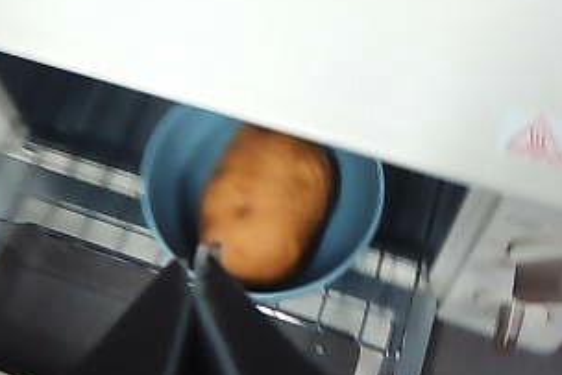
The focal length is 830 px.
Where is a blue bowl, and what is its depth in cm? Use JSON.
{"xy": [187, 146], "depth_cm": 43.7}
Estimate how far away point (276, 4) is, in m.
0.374
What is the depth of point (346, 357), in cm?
47.4
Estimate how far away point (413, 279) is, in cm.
47.3
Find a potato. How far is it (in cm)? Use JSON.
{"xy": [268, 189], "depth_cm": 40.0}
